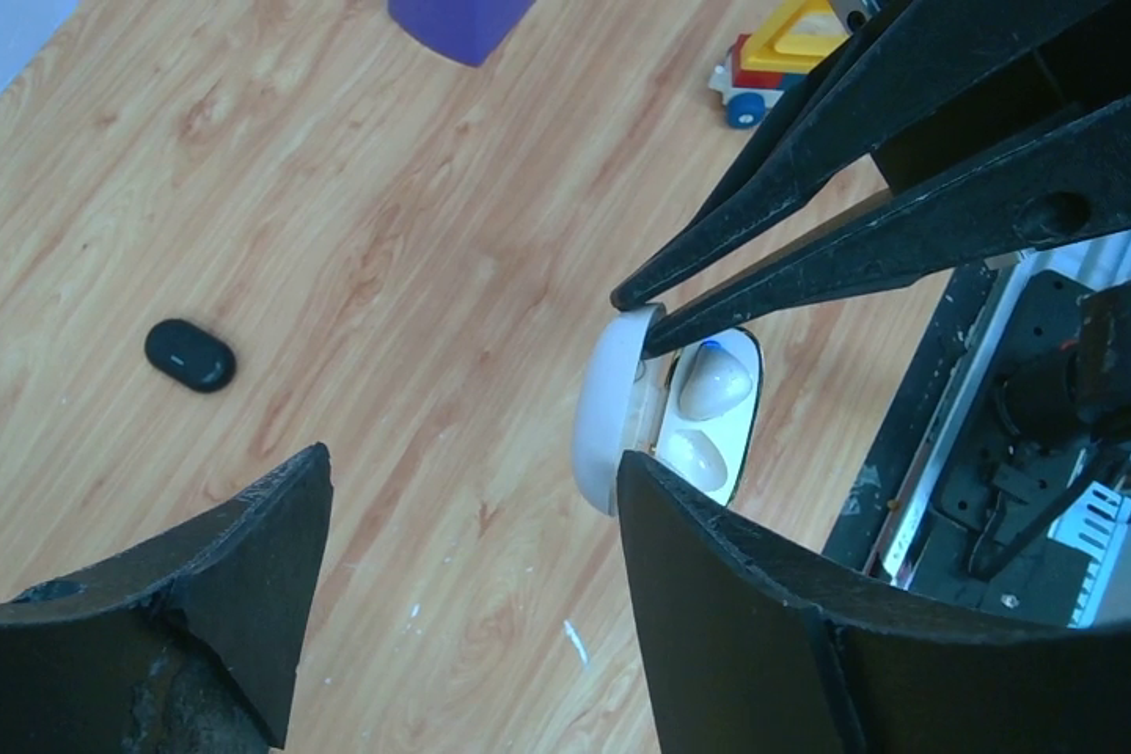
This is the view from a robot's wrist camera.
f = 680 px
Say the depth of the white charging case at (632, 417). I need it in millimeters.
Seen from the camera, the white charging case at (632, 417) lies at a depth of 161 mm.
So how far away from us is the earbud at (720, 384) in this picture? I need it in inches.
The estimated depth of the earbud at (720, 384) from the camera is 6.4 in.
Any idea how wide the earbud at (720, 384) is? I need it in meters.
For the earbud at (720, 384), the width is 0.018 m.
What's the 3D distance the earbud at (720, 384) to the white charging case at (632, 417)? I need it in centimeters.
The earbud at (720, 384) and the white charging case at (632, 417) are 2.3 cm apart.
